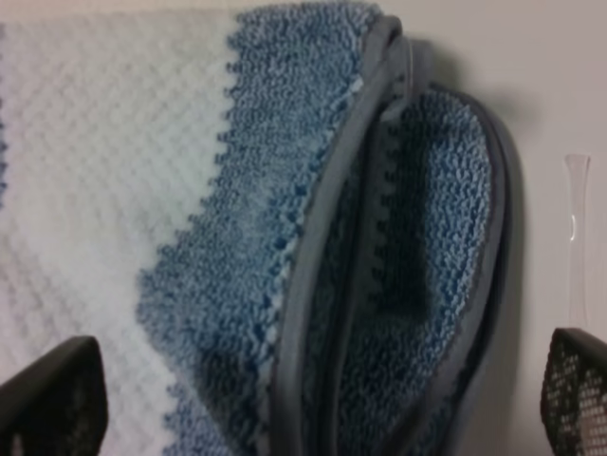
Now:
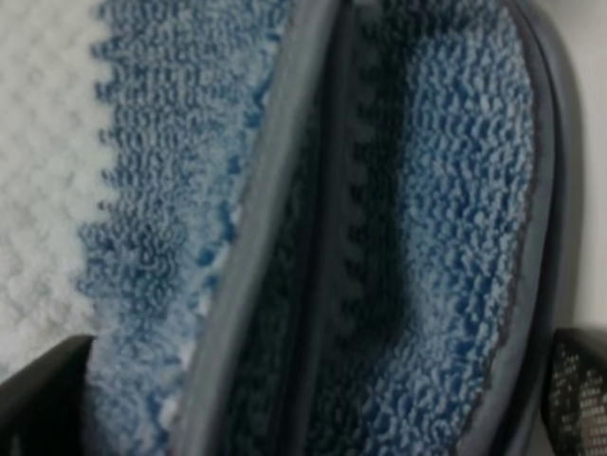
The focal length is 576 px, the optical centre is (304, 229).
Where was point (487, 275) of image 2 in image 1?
[459, 269]
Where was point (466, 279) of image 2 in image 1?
[446, 272]
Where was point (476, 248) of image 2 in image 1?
[453, 254]
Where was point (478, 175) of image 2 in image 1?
[455, 213]
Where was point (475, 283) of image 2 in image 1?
[452, 273]
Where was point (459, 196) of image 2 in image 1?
[444, 224]
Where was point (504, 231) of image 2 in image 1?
[470, 245]
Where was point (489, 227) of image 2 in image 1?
[461, 242]
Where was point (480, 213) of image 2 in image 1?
[456, 234]
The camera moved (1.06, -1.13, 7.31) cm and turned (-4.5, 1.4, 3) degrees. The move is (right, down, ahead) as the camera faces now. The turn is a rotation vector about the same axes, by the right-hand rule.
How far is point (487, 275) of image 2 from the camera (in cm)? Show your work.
Match in image 1: (459, 269)
Lens distortion: small
Without the rotation = (459, 269) rotated by (4.5, -1.4, -3) degrees = (444, 216)
Disparity in y = 216 − 275 = -59 px
Pixels from centre = 216 − 229 = -13 px
Depth = (focal length × move down − pixels from centre × move ahead) / disparity = (576 × (-1.13) − (-13) × 7.31) / (-59) = (-650.88 − (-95.03)) / (-59) = -555.85 / (-59) = 9.4 cm
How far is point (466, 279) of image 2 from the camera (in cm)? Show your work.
Match in image 1: (446, 272)
Lens distortion: small
Without the rotation = (446, 272) rotated by (4.5, -1.4, -3) degrees = (432, 220)
Disparity in y = 220 − 279 = -59 px
Pixels from centre = 220 − 229 = -9 px
Depth = (focal length × move down − pixels from centre × move ahead) / disparity = (576 × (-1.13) − (-9) × 7.31) / (-59) = (-650.88 − (-65.79)) / (-59) = -585.09 / (-59) = 9.9 cm
